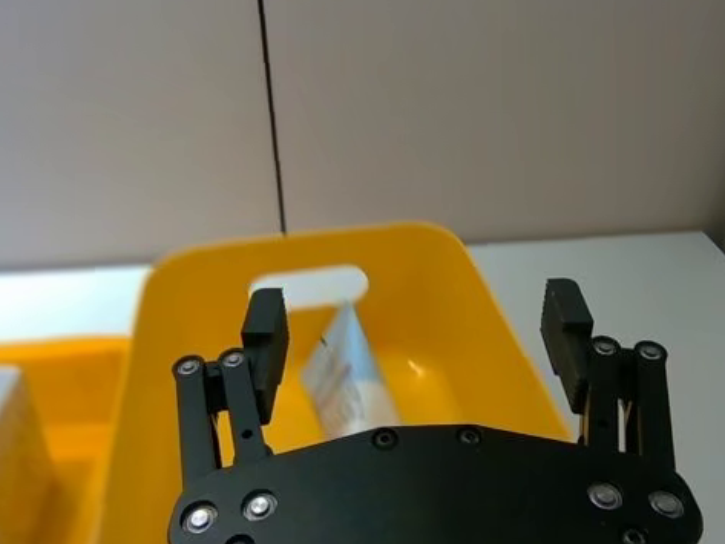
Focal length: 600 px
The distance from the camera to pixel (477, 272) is 0.359 metres.
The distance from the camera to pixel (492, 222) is 0.530 metres.
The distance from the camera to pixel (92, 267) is 0.543 metres.
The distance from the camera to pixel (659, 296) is 0.483 metres.
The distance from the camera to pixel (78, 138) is 0.460 metres.
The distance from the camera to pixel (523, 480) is 0.110 metres.
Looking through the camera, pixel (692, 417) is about 0.395 metres away.
